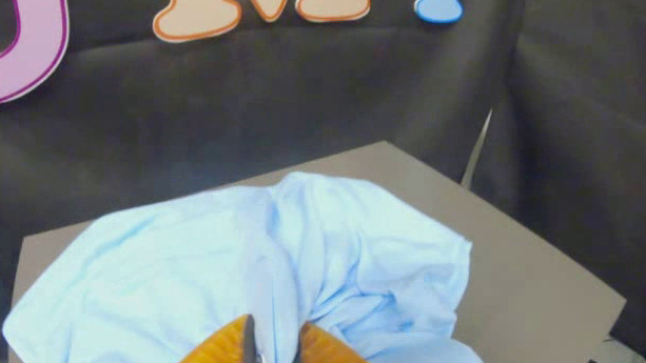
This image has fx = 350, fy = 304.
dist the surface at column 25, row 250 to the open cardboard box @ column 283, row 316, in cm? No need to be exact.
not found

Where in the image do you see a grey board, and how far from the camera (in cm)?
column 545, row 287, 19 centimetres

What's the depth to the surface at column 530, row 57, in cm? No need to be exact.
75

